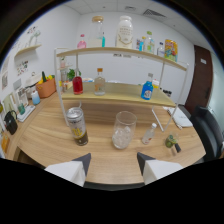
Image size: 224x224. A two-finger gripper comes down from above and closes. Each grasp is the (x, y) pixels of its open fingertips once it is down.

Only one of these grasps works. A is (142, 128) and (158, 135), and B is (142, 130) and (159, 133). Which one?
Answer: B

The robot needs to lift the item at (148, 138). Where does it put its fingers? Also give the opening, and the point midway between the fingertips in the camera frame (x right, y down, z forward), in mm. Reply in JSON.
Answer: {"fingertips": [[145, 130], [156, 132]], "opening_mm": 45, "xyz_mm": [146, 72, 299]}

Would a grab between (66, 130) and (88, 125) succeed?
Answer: No

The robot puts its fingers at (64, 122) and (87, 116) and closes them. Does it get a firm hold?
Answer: Yes

